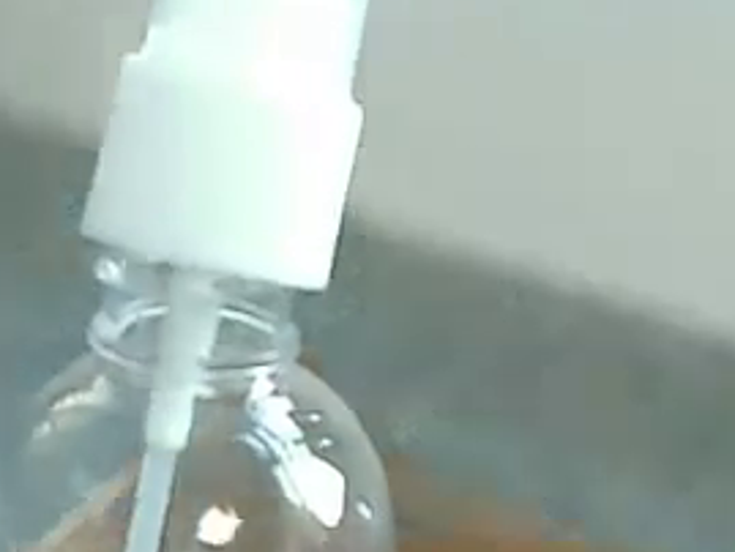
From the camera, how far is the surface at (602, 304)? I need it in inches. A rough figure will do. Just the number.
18

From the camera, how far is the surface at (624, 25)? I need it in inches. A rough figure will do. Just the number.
18

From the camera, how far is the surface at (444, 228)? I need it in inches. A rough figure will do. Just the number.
20

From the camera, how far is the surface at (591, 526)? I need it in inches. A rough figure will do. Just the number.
14

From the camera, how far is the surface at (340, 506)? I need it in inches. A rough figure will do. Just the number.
4

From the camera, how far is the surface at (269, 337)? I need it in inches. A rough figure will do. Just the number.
4

